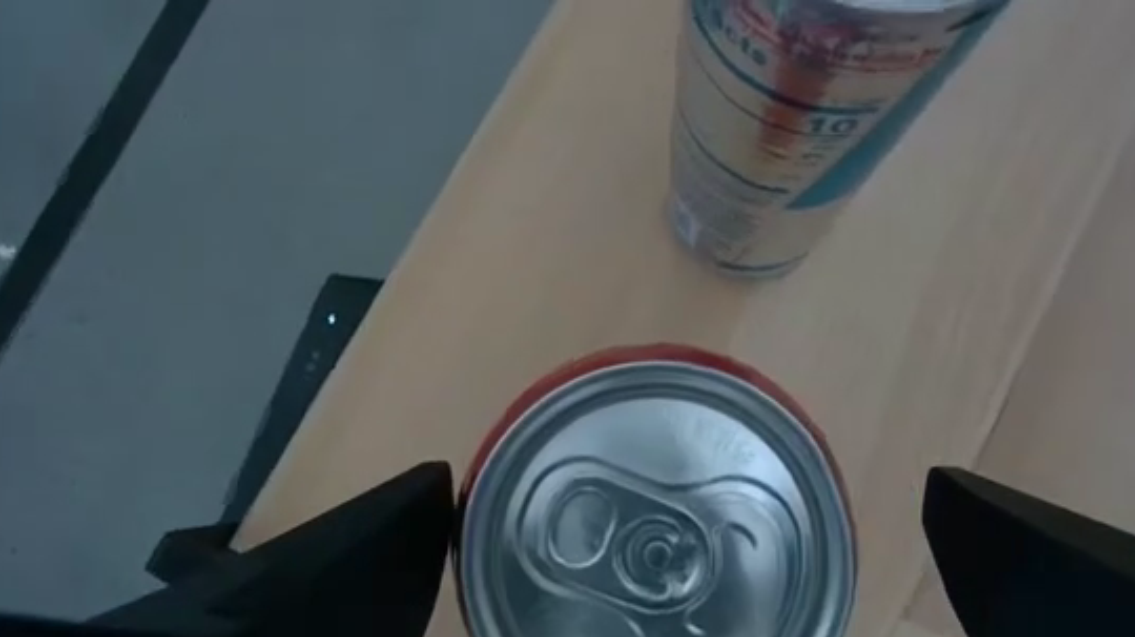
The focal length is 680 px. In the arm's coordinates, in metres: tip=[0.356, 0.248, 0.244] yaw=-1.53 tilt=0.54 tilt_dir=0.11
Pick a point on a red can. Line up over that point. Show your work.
Red can: pixel (652, 558)
Going straight down, the gripper lands at: (708, 504)
Offset right in the image ≈ -0.009 m
Offset up in the image ≈ -0.008 m
Image right, in the arm's axes = (cos(yaw), sin(yaw)) = (cos(-1.53), sin(-1.53)) = (0.041, -0.999)
Image up, in the arm's axes = (-sin(yaw), cos(yaw)) = (0.999, 0.041)
Move = offset right * image right + offset up * image up = -0.009 * (0.041, -0.999) + (-0.008) * (0.999, 0.041) = (-0.008, 0.009) m
New position = tip + move = (0.356, 0.248) + (-0.008, 0.009) = (0.348, 0.257) m
Length of the move = sqrt((-0.008)^2 + 0.009^2) = 0.012 m
Already lined up (within 0.02 m)? 0.012 < 0.02, so yes
